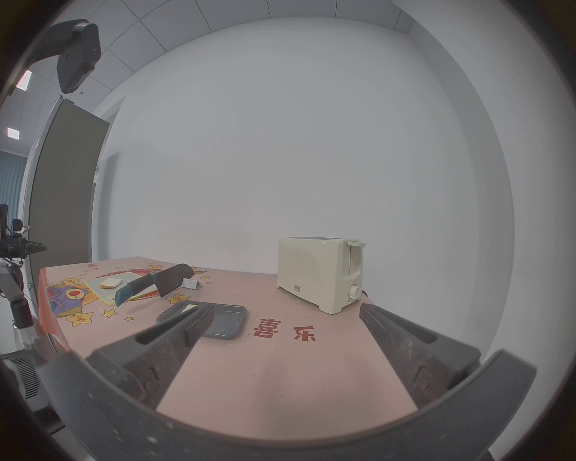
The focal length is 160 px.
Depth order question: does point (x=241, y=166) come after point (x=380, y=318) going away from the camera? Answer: yes
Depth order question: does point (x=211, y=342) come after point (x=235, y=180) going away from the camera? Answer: no
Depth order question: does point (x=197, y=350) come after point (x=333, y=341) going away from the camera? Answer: no
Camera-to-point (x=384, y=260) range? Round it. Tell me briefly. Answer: From the lens, point (x=384, y=260) is about 0.61 meters away.
